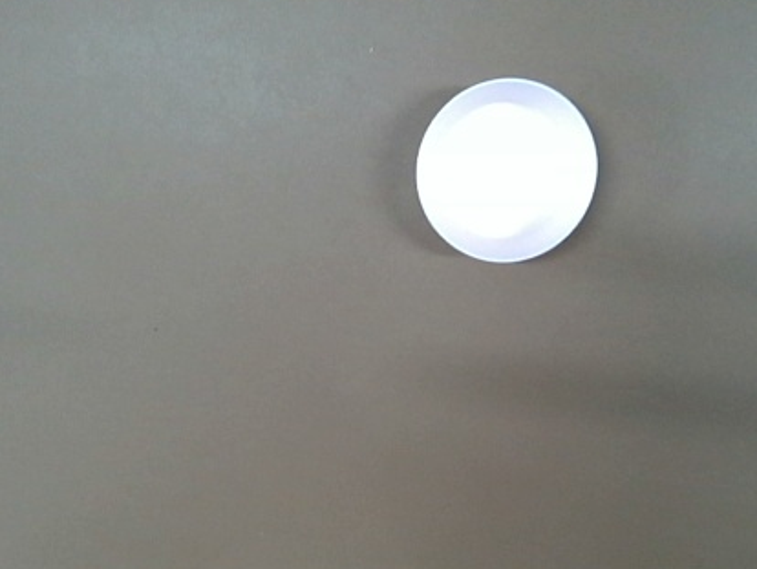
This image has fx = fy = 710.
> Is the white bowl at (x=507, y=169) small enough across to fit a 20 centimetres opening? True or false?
true
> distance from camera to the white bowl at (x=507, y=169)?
49.4 centimetres
